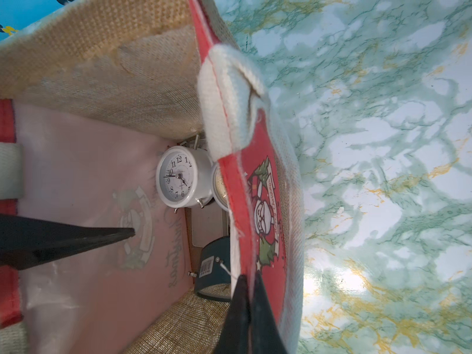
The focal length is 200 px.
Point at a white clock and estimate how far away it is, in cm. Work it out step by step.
Position in the image: (184, 166)
Edges: (155, 177), (210, 176)
Apparent span = √((210 − 155)² + (177 − 176)²) = 55 px
Physical span ≈ 7.7 cm
Distance = focal length × physical span ÷ apparent span = 200 × 7.7 ÷ 55 = 28.0 cm
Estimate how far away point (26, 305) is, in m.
0.156
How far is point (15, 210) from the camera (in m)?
0.144
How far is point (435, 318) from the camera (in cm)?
24.8
